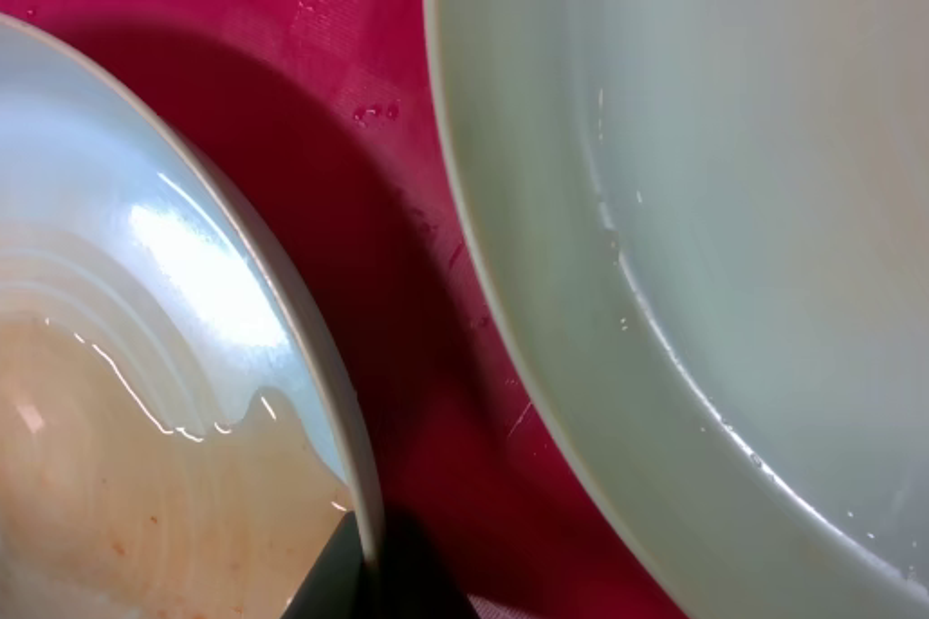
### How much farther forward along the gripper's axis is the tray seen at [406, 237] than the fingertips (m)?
Something like 0.019 meters.

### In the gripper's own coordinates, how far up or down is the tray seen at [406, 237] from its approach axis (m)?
Shift 0.045 meters up.

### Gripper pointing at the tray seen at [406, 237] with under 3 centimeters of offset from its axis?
No.

